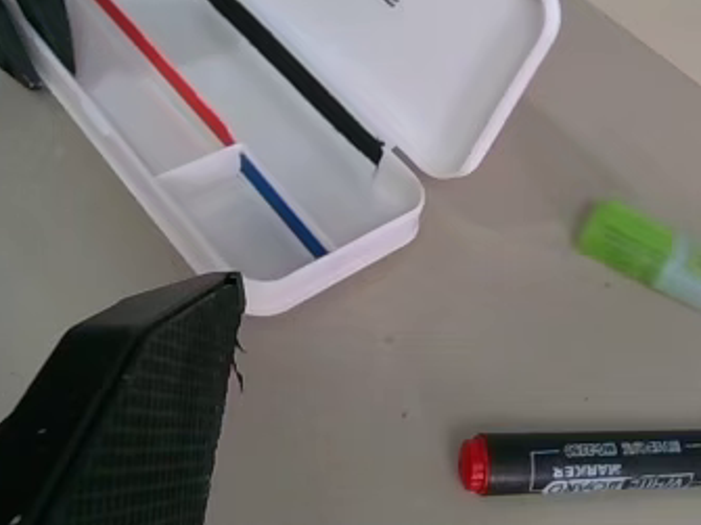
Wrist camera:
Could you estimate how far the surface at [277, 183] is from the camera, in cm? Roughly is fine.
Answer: 33 cm
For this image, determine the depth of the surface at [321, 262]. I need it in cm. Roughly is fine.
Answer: 29 cm
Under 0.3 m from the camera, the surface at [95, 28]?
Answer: no
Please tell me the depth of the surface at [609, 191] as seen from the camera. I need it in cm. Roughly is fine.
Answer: 35 cm
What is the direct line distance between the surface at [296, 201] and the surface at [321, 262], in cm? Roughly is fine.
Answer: 5 cm
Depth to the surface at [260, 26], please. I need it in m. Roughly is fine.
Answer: 0.36 m
